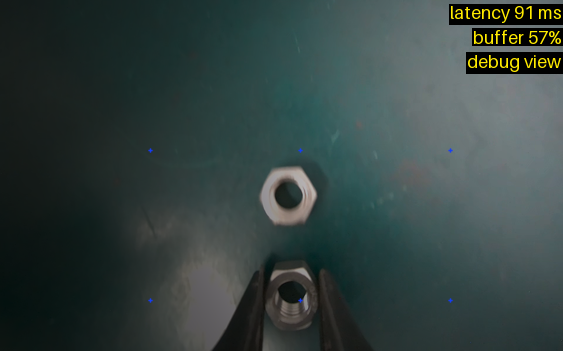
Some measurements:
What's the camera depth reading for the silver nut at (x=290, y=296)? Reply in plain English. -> In camera coordinates, the silver nut at (x=290, y=296) has a depth of 7.4 cm.
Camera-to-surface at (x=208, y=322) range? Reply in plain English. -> The camera is separated from the surface at (x=208, y=322) by 9.9 cm.
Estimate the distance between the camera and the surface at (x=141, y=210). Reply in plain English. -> The z-distance from the camera to the surface at (x=141, y=210) is 10.4 cm.
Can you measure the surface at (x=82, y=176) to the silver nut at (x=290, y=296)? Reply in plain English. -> The 3D distance between the surface at (x=82, y=176) and the silver nut at (x=290, y=296) comes to 12.3 cm.
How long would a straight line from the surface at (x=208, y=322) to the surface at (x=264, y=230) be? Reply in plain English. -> A string stretched from the surface at (x=208, y=322) to the surface at (x=264, y=230) would measure 5.1 cm.
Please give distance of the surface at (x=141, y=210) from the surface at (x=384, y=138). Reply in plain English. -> A straight line from the surface at (x=141, y=210) to the surface at (x=384, y=138) would be 13.2 cm long.
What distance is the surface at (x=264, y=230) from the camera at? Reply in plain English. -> Looking through the camera, the surface at (x=264, y=230) is about 10.2 cm away.
